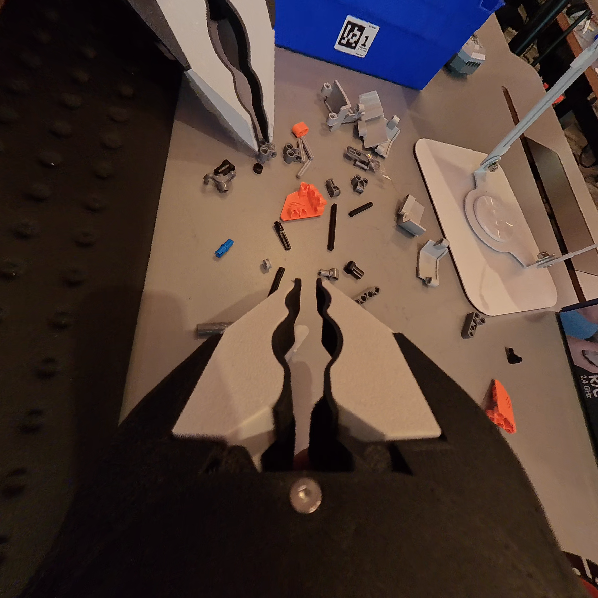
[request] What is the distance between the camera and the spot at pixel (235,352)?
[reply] The spot at pixel (235,352) has a depth from the camera of 0.087 m.
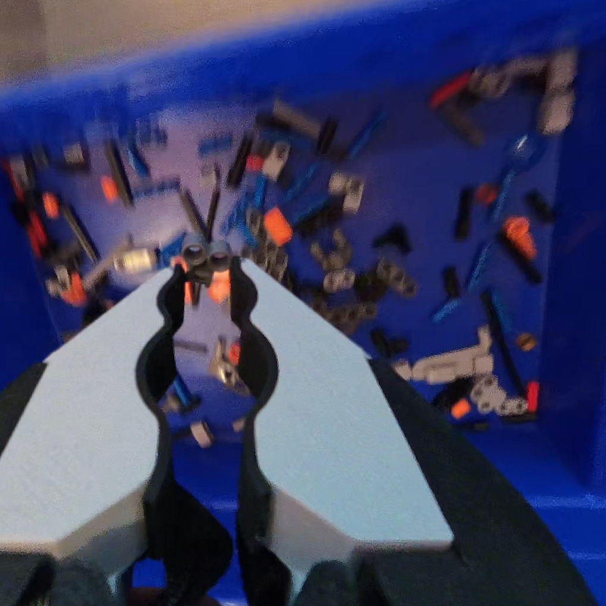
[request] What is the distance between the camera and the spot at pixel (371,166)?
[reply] The spot at pixel (371,166) has a depth from the camera of 0.235 m.
